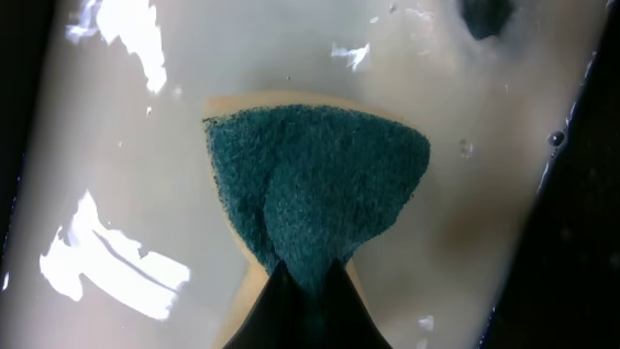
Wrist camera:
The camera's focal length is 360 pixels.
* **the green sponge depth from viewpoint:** 9.8 centimeters
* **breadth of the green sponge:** 4.8 centimeters
